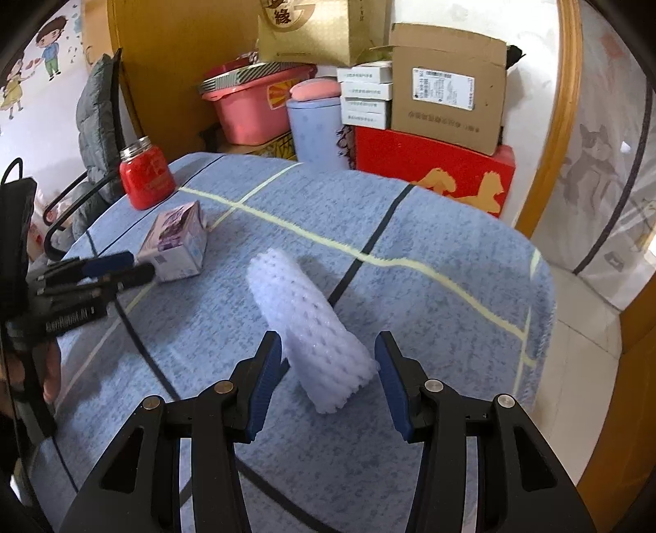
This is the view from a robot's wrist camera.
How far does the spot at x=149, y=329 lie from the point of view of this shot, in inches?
The camera sees the spot at x=149, y=329 at a depth of 6.6 inches.

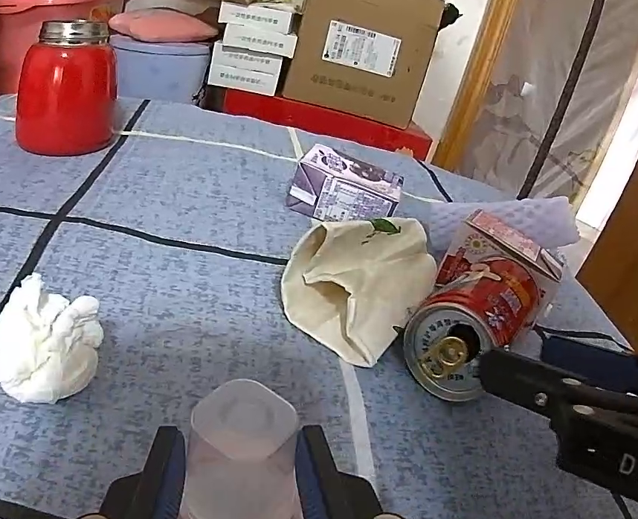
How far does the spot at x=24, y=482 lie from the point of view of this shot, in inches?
The camera sees the spot at x=24, y=482 at a depth of 4.2 inches.

